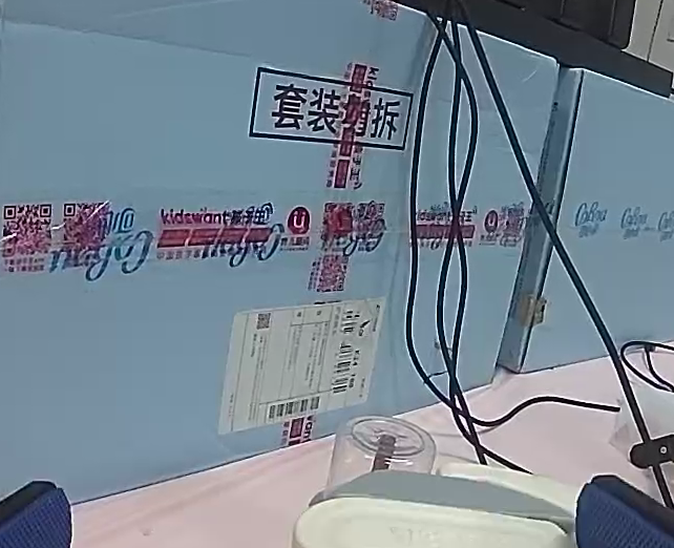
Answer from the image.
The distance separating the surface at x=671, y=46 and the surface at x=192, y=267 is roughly 244.4 centimeters.
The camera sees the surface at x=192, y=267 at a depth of 40.9 centimeters.
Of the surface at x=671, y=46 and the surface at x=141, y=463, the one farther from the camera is the surface at x=671, y=46.
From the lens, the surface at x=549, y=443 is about 58.7 centimeters away.
